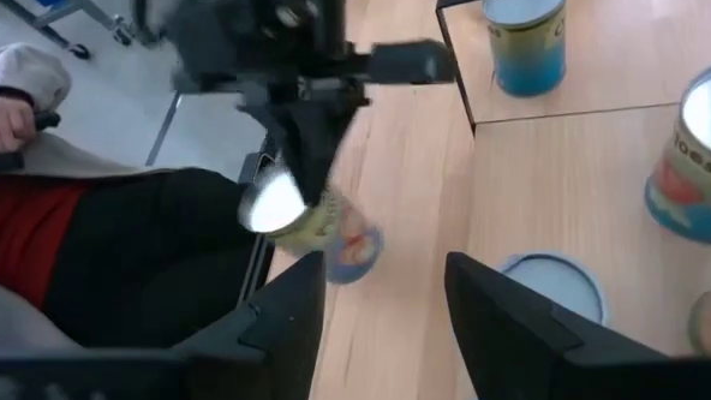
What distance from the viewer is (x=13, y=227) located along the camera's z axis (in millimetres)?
536

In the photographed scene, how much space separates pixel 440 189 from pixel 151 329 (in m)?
0.536

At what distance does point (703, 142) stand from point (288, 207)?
237mm

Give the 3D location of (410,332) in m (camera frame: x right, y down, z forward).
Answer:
(0.049, 0.118, 0.352)

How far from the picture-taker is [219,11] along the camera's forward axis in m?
0.170

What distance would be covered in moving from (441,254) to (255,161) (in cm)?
23.2

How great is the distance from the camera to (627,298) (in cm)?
25.8

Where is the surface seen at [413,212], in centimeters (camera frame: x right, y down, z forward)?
(5.9, 1.2, 39.9)

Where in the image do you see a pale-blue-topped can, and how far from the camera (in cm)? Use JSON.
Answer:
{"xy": [549, 284], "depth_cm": 23.6}

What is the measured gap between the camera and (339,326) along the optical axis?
38.2 centimetres

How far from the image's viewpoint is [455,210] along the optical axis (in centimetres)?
38.1

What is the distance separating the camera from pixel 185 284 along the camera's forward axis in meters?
0.662

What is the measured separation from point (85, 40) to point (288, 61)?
117.99 inches

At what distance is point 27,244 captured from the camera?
544 mm

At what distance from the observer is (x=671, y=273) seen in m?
0.253

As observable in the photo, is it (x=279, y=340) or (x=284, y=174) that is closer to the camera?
(x=279, y=340)

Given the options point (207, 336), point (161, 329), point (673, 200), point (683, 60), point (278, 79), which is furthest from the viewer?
point (161, 329)

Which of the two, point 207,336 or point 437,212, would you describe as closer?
point 207,336
